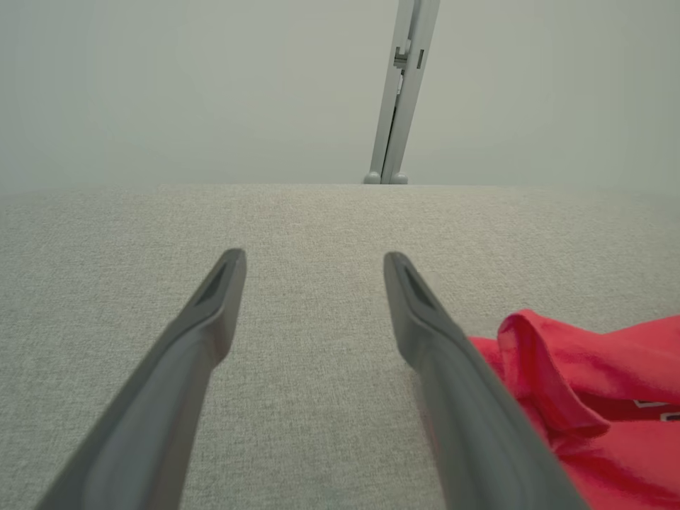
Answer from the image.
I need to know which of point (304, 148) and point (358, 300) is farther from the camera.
point (304, 148)
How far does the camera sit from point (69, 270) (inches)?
9.7
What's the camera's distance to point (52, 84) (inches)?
21.9
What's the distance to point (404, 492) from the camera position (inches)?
6.7
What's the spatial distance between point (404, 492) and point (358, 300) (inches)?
4.8
